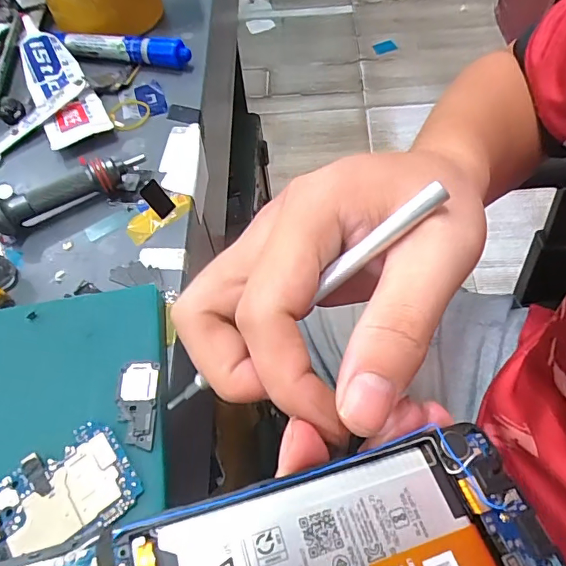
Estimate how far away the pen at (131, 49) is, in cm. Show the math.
Opposite edges: (56, 37), (191, 55)
Physical span parallel to the image plane ≈ 11.0 cm
Span in the image = √((191 - 56)² + (55 - 37)²) = 136 px
Focal length ≈ 460 px
Distance = focal length · physical span / span in the image = 460 · 11.0 / 136 = 37.2 cm
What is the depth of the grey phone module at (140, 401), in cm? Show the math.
Opposite edges: (139, 361), (134, 447)
Physical span parallel to the image plane ≈ 3.9 cm
Span in the image = √((139 - 134)² + (447 - 361)²) = 86 px
Distance = focal length · physical span / span in the image = 460 · 3.9 / 86 = 20.9 cm
